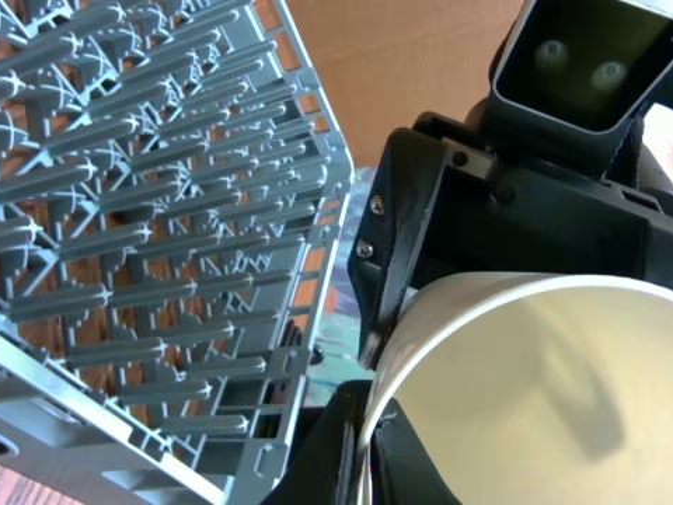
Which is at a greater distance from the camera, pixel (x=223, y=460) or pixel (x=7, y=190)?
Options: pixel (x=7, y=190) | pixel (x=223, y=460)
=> pixel (x=223, y=460)
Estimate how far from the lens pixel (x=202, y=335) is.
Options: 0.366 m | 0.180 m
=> 0.366 m
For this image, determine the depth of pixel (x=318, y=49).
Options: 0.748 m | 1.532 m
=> 0.748 m
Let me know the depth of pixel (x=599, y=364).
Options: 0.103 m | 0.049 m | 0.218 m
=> 0.103 m
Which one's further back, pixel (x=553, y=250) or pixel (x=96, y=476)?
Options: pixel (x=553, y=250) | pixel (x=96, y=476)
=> pixel (x=96, y=476)
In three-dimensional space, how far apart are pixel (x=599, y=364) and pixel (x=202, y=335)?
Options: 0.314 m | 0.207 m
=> 0.314 m
